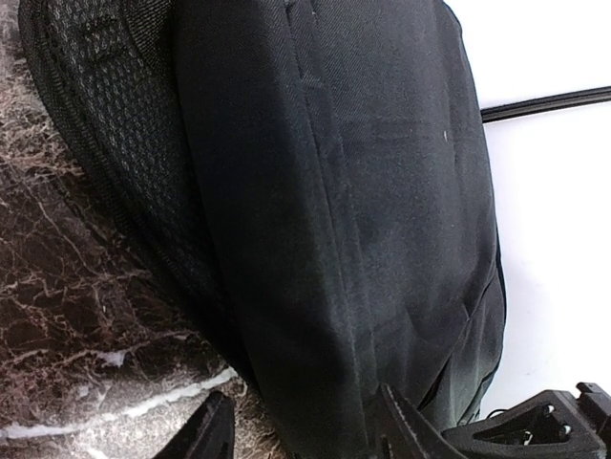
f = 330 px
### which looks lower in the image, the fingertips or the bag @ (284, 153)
In the image, the fingertips appear lower than the bag @ (284, 153).

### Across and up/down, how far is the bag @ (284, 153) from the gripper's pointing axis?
Shift 0.2 in left and 2.7 in up.

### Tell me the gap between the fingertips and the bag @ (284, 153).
Around 3.0 in, I'd say.

